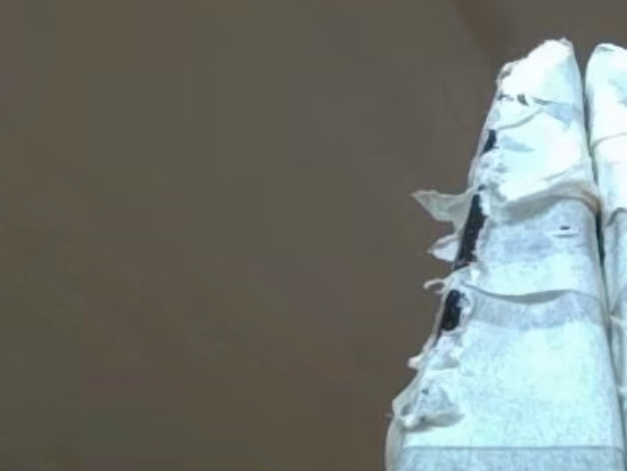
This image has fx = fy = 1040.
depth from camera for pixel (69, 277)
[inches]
Roughly 20 inches
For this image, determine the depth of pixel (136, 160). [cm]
Roughly 44 centimeters
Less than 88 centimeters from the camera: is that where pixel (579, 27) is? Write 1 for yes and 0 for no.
1
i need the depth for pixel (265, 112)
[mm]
Roughly 421 millimeters
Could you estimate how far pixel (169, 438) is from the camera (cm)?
Roughly 66 centimeters
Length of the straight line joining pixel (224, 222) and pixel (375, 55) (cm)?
Roughly 12 centimeters
